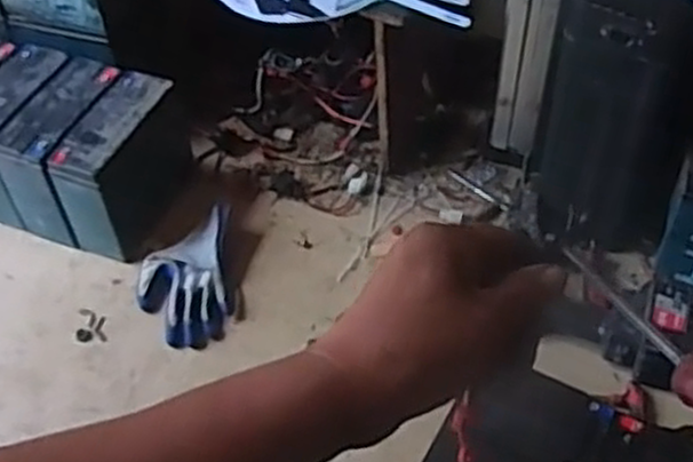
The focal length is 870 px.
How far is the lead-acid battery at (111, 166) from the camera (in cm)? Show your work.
Endpoints: (172, 83), (73, 238)
Actual size ~ 24.1 cm
Size in the image = sqrt((172 - 73)**2 + (238 - 83)**2) = 184 px
Depth = focal length * actual size / size in the image = 870 * 24.1 / 184 = 114.0 cm
